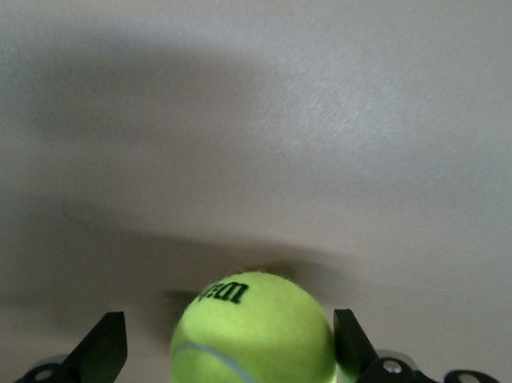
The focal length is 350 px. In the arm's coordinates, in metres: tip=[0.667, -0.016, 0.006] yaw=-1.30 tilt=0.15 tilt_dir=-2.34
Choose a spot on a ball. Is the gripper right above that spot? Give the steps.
Ball: at (253, 341)
Where the gripper would land: (230, 317)
Offset right in the picture ≈ 0.007 m
Offset up in the picture ≈ 0.016 m (measured parallel to the ground, though from here the point appears below the landing spot)
Picture right, in the arm's axes = (cos(yaw), sin(yaw)) = (cos(-1.30), sin(-1.30)) = (0.267, -0.964)
Picture up, in the arm's axes = (-sin(yaw), cos(yaw)) = (0.964, 0.267)
Move = offset right × picture right + offset up × picture up = 0.007 × (0.267, -0.964) + 0.016 × (0.964, 0.267) = (0.017, -0.002) m
Goal = tip + move = (0.667, -0.016) + (0.017, -0.002) = (0.684, -0.018) m
Distance to move = √(0.017² + (-0.002)²) = 0.017 m
Lined up (within 0.02 m)? 0.017 < 0.02, so yes
